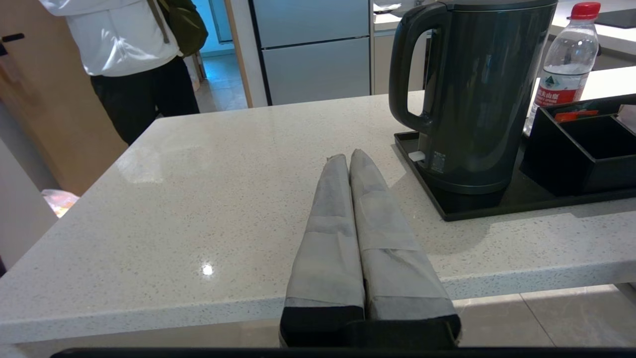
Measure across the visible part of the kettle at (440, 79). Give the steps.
Real span ~ 18.0 cm
Opposite edges: (390, 66), (529, 102)
Apparent span = sqrt((529 - 390)**2 + (102 - 66)**2) = 144 px
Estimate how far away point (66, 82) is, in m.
1.914
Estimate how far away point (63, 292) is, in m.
0.388
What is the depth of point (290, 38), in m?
1.837
